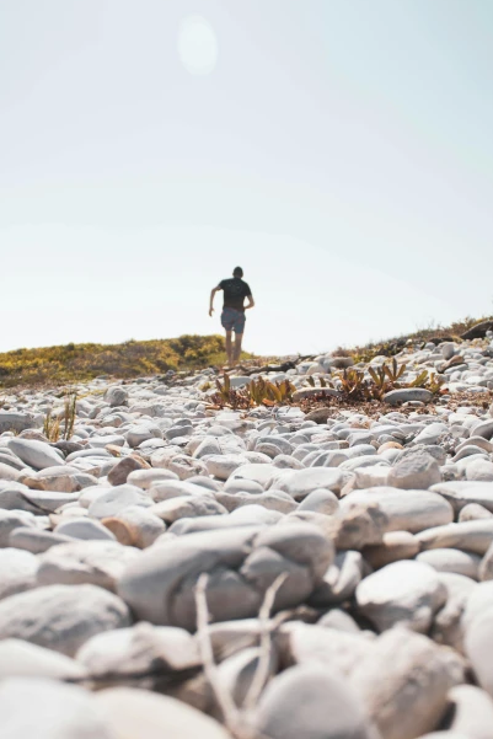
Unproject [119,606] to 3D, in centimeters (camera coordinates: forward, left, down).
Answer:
(134, 27, 51)

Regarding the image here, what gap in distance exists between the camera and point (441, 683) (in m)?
1.11

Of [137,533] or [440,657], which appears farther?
[137,533]

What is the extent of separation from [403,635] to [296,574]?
0.29 meters

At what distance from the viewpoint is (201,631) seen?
1.15 m

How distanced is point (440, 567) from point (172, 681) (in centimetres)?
92

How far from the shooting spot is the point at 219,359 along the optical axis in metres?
16.6

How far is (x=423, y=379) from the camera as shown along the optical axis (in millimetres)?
6401

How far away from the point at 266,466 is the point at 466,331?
8879 millimetres

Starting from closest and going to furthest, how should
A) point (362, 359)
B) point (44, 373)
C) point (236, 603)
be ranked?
point (236, 603)
point (362, 359)
point (44, 373)

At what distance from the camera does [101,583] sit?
1523mm

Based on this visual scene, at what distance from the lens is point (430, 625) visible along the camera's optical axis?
1.43 metres

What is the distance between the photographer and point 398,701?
1066mm

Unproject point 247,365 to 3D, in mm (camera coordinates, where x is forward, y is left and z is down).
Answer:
(11869, -22, -57)

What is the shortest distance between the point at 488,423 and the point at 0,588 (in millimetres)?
3248

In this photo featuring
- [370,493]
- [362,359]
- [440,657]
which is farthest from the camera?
[362,359]

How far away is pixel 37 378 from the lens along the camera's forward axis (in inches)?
547

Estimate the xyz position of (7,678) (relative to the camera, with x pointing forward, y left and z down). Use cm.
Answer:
(103, 40, 51)

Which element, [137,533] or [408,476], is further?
[408,476]

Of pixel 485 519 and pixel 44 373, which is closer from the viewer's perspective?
pixel 485 519

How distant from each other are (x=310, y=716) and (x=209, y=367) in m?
13.3

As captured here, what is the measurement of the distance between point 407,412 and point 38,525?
4045mm

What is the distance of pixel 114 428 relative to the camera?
227 inches
